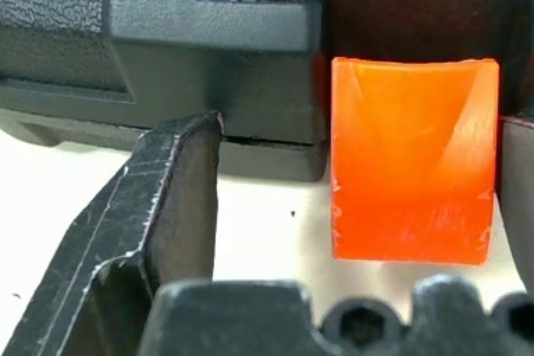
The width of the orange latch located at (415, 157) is 1.1 inches.
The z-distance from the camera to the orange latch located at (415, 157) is 3.8 inches.
